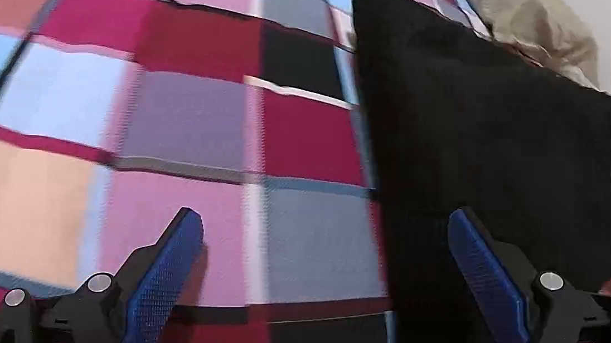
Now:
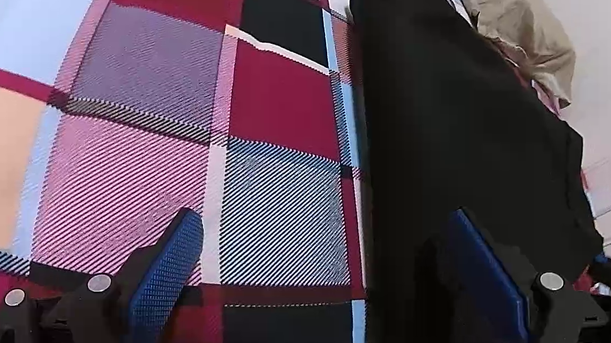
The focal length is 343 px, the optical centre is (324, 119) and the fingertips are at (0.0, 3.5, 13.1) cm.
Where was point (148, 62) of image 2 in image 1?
[181, 118]
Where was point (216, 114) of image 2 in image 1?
[247, 157]
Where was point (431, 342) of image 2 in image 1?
out of view
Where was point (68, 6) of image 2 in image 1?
[102, 77]
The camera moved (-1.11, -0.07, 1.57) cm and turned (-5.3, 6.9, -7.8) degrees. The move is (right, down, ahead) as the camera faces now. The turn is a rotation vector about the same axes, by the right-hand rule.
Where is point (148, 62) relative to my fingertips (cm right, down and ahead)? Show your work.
In image 1: (181, 118)
Lens distortion: too large to triangulate
Depth by eye ≈ 13.0 cm
Right of the camera ≈ -7.5 cm
Down from the camera ≈ -2.4 cm
From the fingertips = (right, down, depth) − fingertips = (-7.5, -2.4, 13.0) − (0.0, 3.5, 13.1) = (-7.5, -5.9, -0.1) cm
If I closed now, would that point be between the fingertips? no
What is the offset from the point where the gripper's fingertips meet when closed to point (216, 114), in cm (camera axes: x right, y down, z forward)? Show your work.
In image 1: (247, 157)
Lens distortion: too large to triangulate
Depth by eye ≈ 14.1 cm
Right of the camera ≈ -4.6 cm
Down from the camera ≈ -0.2 cm
From the fingertips = (right, down, depth) − fingertips = (-4.6, -0.2, 14.1) − (0.0, 3.5, 13.1) = (-4.6, -3.7, 1.0) cm
If I closed now, would that point be between the fingertips? no
